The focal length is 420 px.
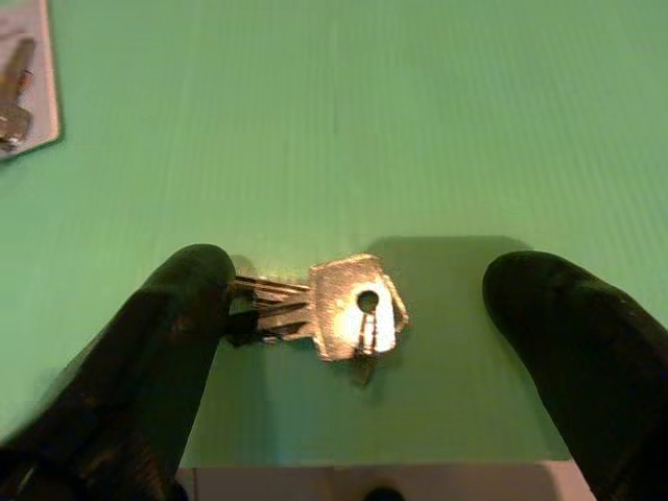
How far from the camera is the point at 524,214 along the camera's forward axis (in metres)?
0.11

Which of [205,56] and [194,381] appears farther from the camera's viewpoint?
[205,56]

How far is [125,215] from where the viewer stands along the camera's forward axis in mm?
119

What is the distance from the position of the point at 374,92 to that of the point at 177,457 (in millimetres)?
109

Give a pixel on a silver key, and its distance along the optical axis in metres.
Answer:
[350, 307], 0.100 metres

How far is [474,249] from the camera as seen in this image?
11.2 centimetres

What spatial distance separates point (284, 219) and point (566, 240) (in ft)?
0.25

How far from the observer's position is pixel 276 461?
3.77 inches

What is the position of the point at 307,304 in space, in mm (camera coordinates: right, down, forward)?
(-6, 14, 103)

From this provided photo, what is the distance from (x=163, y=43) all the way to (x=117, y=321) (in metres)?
0.12

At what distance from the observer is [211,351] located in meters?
0.09

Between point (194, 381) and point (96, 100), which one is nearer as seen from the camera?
point (194, 381)

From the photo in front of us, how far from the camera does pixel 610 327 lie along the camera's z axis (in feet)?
0.22

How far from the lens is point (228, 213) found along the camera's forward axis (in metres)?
0.12

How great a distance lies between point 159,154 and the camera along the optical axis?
0.13 meters

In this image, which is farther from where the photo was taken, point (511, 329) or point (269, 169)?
point (269, 169)

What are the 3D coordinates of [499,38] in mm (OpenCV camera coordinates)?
(54, -67, 135)

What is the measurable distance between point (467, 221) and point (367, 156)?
0.111ft
